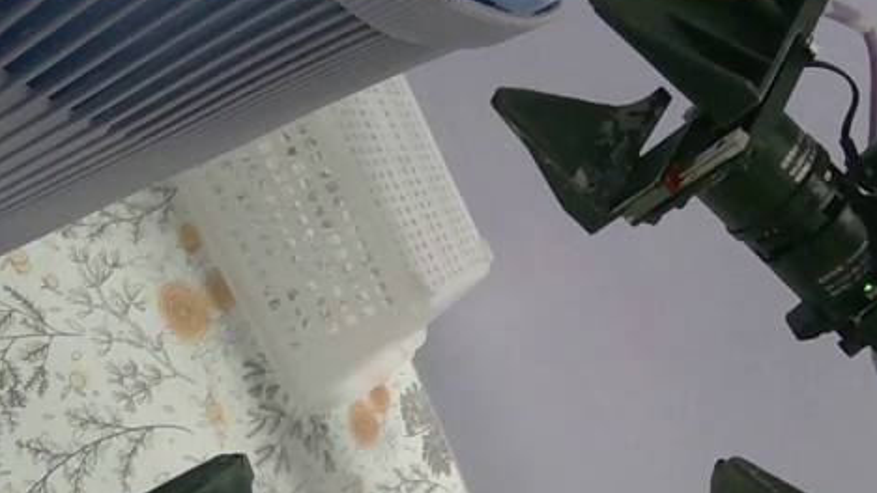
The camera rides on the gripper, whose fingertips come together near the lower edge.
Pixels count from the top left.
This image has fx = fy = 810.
Query: Which way should I jog the tool to line it up with the basket at [328, 210], left or right?
Result: Left
Query: Tell me the distance between the camera and the basket at [328, 210]. Roughly is fine.
Result: Approximately 53cm
